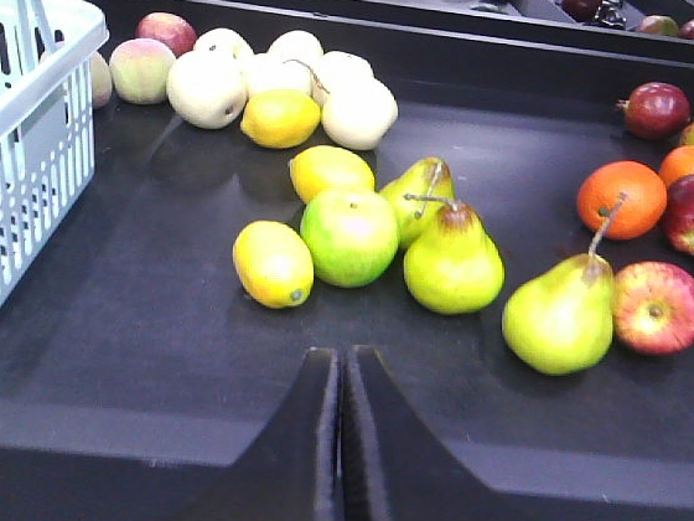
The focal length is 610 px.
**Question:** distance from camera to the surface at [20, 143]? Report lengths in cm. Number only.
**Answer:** 40.6

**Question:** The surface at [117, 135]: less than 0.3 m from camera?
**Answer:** no

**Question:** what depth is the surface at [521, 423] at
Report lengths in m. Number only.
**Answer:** 0.419

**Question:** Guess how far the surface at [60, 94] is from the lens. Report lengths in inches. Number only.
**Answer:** 17.8

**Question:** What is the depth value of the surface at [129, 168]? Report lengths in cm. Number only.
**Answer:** 60.9

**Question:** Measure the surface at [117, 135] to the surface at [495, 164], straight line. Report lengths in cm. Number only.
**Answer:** 43.1

